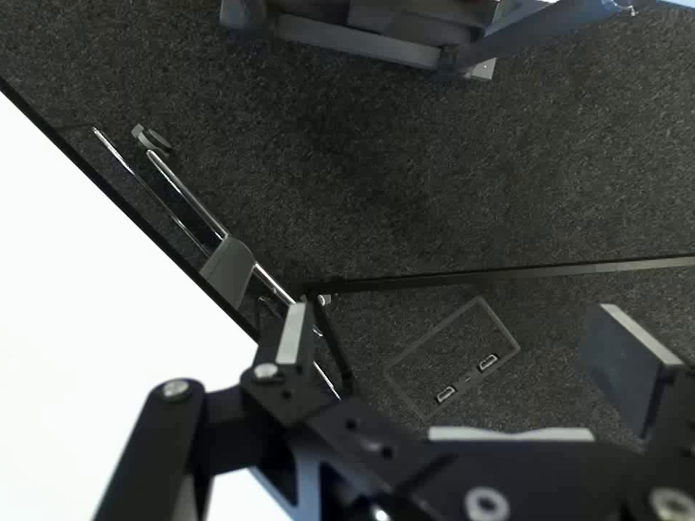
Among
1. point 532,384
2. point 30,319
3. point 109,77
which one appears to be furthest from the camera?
point 532,384

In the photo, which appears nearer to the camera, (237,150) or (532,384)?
(237,150)

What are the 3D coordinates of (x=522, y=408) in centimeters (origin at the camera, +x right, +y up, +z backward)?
(67.1, -56.8, -190.2)

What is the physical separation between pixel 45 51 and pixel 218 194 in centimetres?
65.3

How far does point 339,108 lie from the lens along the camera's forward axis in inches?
62.95

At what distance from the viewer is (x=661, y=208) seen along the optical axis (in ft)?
5.814

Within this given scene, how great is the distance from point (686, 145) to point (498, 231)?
71.4 cm

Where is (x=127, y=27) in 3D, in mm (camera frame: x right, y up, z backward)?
(-662, 702, -1493)

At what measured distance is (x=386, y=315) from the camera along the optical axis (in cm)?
177.4

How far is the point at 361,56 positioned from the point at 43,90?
98.7cm

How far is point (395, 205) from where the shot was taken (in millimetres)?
1687

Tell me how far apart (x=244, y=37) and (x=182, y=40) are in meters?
0.186

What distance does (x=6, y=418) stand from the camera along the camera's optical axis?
0.520 metres

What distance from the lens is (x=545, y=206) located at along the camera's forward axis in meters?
1.733

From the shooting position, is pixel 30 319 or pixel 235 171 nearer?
pixel 30 319

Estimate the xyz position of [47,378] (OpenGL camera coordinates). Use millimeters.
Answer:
(-310, -122, -512)

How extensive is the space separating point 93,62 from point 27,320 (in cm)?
129.3

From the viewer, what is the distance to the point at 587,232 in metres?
1.770

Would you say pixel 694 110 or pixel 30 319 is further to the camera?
pixel 694 110

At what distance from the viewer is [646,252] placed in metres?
1.810

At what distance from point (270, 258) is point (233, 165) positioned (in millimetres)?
332

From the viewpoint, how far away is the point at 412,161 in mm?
1656

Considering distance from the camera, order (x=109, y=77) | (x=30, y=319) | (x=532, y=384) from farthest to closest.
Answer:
(x=532, y=384)
(x=109, y=77)
(x=30, y=319)
